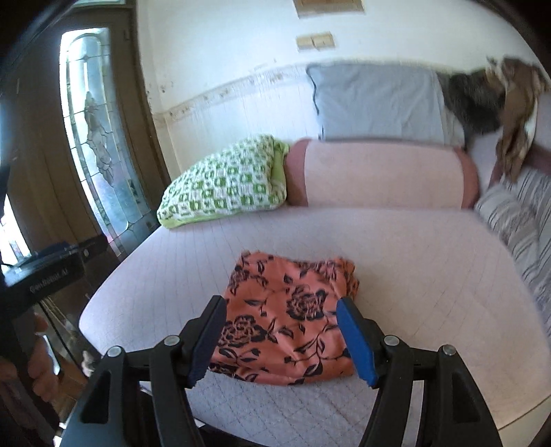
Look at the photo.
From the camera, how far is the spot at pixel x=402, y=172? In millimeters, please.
approximately 669 millimeters
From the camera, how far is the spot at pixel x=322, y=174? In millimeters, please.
approximately 777 millimeters
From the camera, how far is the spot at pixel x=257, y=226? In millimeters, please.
approximately 771 millimeters
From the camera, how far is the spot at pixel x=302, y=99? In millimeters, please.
approximately 873 millimeters
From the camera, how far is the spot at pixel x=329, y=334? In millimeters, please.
approximately 280 millimeters
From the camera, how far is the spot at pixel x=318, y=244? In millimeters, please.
approximately 614 millimeters
